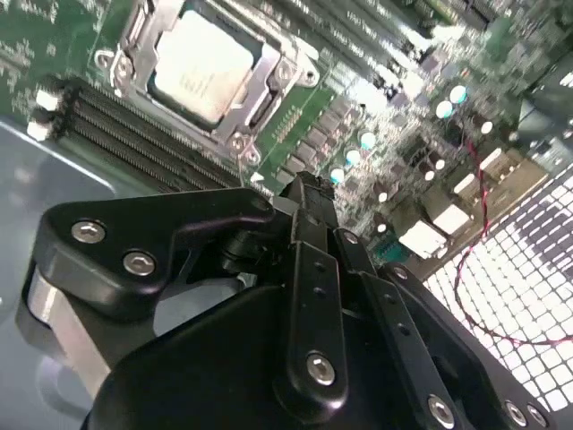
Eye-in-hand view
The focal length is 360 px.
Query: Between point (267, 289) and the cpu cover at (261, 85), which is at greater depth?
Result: cpu cover at (261, 85)
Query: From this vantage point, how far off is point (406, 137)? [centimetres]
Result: 19.9
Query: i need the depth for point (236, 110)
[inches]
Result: 7.5
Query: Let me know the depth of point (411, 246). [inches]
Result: 7.9
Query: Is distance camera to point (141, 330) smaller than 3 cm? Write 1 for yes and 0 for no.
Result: 0
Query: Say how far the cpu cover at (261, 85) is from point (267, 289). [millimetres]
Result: 129
